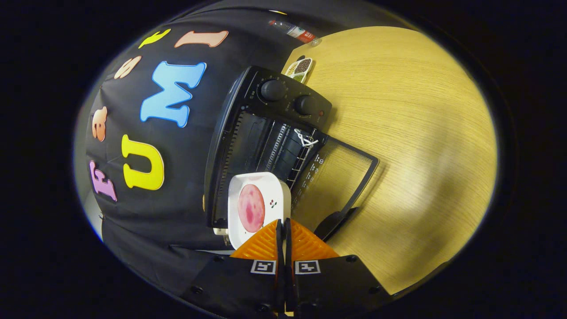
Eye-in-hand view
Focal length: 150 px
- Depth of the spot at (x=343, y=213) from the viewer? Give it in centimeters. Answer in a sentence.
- It's 18.1 centimeters away.
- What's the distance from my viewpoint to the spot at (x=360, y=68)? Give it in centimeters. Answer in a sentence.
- I'd estimate 20.8 centimeters.
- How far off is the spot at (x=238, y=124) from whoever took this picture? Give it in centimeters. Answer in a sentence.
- It's roughly 19.0 centimeters from the lens.
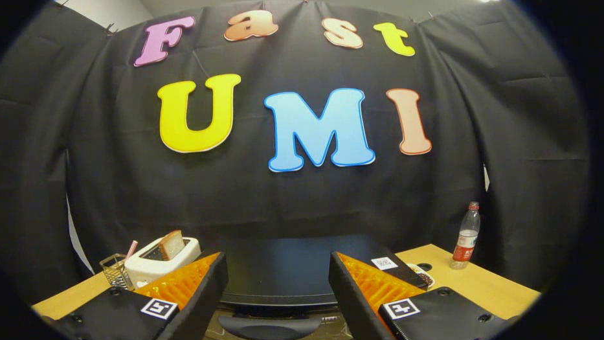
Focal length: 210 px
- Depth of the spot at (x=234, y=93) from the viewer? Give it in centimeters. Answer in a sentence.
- It's 68.8 centimeters away.
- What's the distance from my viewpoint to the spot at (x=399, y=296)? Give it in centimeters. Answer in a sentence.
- I'd estimate 7.8 centimeters.
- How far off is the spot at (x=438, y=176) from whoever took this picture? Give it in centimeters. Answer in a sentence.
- It's roughly 73.7 centimeters from the lens.
